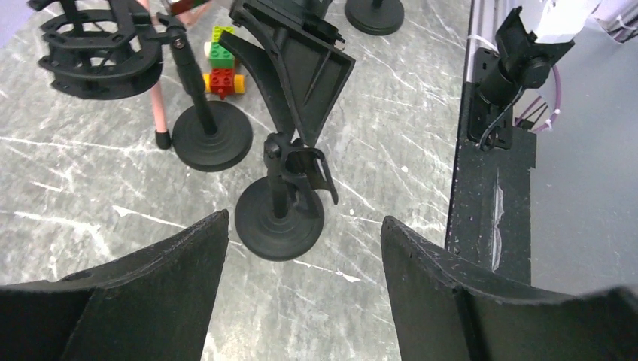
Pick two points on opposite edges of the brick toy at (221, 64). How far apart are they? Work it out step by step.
True span ≈ 10.4 cm
Edges: (214, 26), (227, 95)
Span in the image = √((227 - 214)² + (95 - 26)²) = 70 px
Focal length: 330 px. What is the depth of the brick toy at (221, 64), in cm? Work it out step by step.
Depth = focal length · true span / span in the image = 330 · 10.4 / 70 = 49.0 cm
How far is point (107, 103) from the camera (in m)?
0.47
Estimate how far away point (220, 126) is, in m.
0.45
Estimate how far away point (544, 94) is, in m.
0.56
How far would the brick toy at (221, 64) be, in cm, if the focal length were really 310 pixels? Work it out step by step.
Depth = focal length · true span / span in the image = 310 · 10.4 / 70 = 46.1 cm
